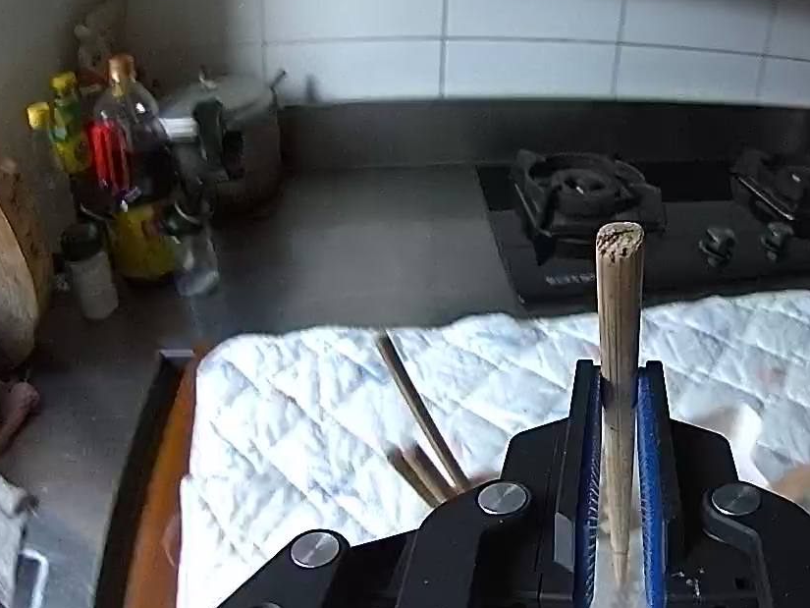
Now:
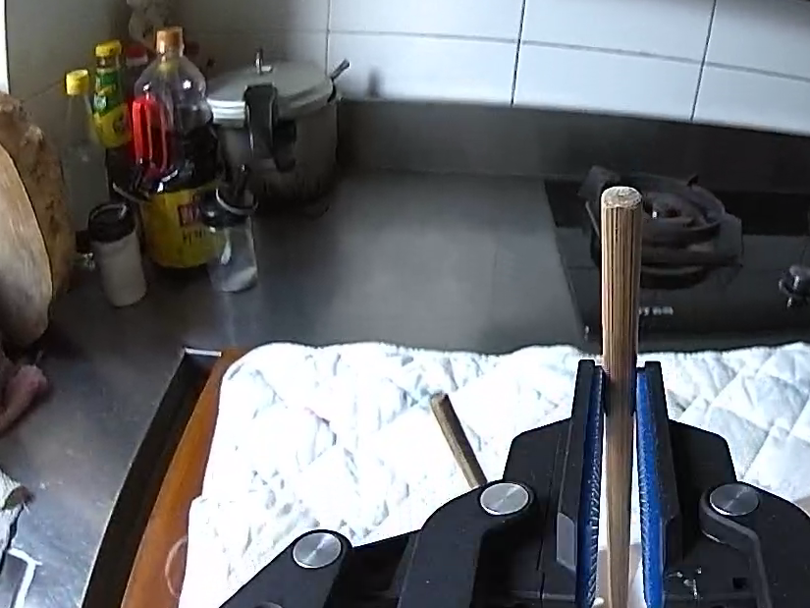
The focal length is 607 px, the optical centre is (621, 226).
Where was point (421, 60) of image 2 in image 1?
[353, 63]
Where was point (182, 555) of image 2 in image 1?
[177, 529]
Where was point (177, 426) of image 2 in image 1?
[161, 420]
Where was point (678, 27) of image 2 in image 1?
[595, 13]
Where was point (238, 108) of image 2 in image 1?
[188, 125]
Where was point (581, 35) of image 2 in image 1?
[502, 27]
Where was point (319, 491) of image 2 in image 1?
[292, 459]
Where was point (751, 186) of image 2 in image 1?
[675, 156]
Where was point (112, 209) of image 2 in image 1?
[81, 230]
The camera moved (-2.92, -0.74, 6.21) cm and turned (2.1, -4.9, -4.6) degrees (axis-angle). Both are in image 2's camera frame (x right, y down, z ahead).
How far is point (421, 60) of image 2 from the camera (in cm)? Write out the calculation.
Match in image 1: (353, 63)
Lens distortion: too large to triangulate
Depth by eye ≈ 93.6 cm
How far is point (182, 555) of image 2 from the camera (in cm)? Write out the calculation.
Match in image 1: (177, 529)
Lens distortion: too large to triangulate
Depth by eye ≈ 29.4 cm
